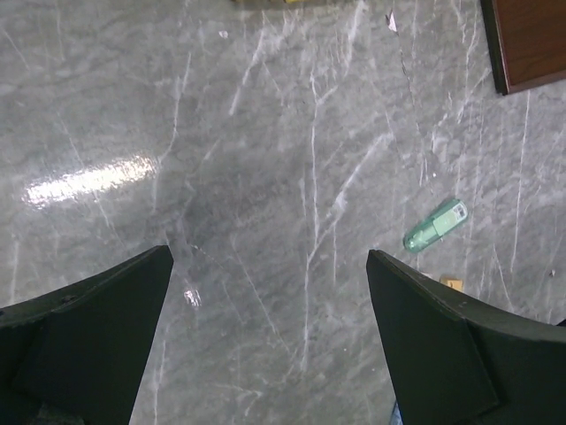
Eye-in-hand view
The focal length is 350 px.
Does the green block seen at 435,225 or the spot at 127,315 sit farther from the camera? The green block seen at 435,225
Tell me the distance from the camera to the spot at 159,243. 11.0 inches
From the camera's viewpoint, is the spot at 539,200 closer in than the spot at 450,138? No
